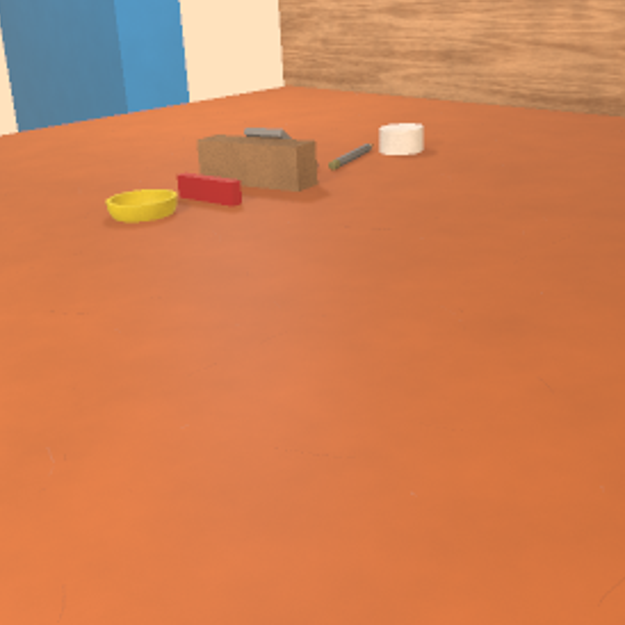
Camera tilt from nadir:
70°
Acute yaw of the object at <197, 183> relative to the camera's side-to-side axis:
42°
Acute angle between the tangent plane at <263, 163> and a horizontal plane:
90°
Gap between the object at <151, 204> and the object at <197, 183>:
26 mm
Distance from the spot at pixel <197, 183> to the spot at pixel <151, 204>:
71 mm
